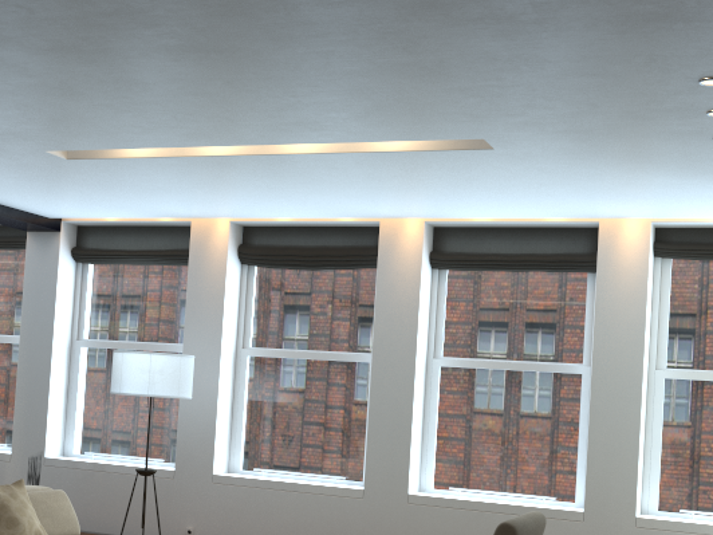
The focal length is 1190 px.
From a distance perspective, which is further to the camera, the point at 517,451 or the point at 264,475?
the point at 264,475

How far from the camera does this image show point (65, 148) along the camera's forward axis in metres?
7.82

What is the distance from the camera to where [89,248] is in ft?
38.3

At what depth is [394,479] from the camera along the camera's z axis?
33.2 ft

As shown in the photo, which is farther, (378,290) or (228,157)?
(378,290)

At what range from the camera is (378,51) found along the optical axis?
5.31m

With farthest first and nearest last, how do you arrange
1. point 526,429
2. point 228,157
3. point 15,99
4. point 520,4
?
point 526,429
point 228,157
point 15,99
point 520,4

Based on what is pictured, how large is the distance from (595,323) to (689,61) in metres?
4.69

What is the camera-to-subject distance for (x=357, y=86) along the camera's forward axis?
19.4 ft

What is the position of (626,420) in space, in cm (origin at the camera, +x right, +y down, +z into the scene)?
(212, 121, 958)

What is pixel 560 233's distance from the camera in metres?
10.2

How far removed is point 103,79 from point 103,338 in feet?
19.7

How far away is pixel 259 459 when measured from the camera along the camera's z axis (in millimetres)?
10906

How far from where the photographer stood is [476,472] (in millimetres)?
10245

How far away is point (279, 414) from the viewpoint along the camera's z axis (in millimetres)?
10893

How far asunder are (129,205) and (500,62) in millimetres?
5516

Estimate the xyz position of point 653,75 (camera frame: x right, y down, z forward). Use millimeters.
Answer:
(1314, -849, 5529)

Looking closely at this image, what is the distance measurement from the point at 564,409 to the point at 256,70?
5.34 m

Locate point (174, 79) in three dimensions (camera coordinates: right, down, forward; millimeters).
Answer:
(-907, -936, 5937)

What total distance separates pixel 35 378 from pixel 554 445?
4995mm

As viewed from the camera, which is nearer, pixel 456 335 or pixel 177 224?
pixel 456 335

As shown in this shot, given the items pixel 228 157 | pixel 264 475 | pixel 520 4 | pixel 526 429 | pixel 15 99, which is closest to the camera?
pixel 520 4

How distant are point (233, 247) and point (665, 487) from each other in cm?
429
